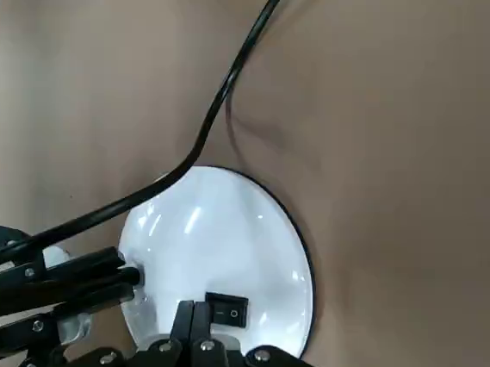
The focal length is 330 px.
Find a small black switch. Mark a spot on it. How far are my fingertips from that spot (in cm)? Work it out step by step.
Where the fingertips would meet: at (197, 316), depth ≈ 15.6 cm
Small black switch: at (226, 309), depth ≈ 18.0 cm
Ahead = object depth − fingertip depth = 18.0 − 15.6 = 2.4 cm
Right of the fingertips ≈ 1.5 cm
Down from the fingertips ≈ 0.5 cm
Total distance = √(ahead² + right² + down²) = √(2.4² + 1.5² + 0.5²) = 2.9 cm
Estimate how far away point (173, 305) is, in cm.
20.4
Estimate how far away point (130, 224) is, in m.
0.221
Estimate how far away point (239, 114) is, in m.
0.192
